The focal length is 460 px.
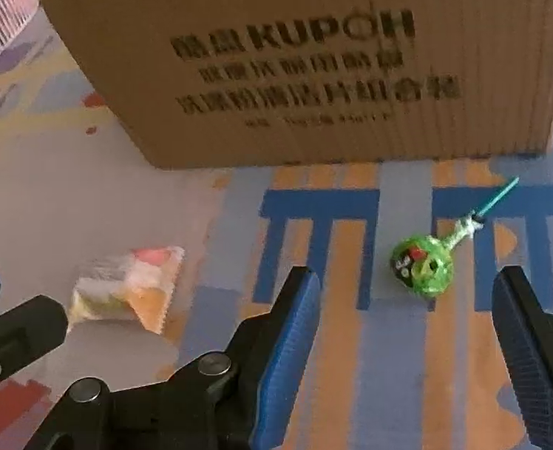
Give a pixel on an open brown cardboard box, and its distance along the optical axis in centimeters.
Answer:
(341, 15), 14.9 centimeters

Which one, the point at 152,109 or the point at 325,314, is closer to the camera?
the point at 325,314

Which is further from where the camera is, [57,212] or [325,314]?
[57,212]

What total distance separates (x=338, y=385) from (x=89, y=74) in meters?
0.186

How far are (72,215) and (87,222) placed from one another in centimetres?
1.9

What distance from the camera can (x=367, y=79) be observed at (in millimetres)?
175

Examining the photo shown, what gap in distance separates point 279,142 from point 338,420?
134 millimetres

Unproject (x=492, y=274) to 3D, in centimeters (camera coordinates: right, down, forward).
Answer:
(8.8, 2.3, 17.5)

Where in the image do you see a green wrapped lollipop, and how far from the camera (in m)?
(423,263), 0.164 m

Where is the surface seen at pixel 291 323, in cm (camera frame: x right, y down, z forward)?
(0.3, 2.2, 10.0)

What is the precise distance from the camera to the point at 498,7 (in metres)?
0.128

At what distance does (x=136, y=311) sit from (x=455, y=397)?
0.460 feet

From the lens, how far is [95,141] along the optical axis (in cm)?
32.7

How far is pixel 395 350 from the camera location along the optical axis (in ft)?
0.576

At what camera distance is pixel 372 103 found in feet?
0.613

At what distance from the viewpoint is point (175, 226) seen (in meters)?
0.252

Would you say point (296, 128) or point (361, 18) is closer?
point (361, 18)

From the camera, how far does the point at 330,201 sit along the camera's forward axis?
22.4 centimetres

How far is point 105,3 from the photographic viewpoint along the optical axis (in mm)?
168
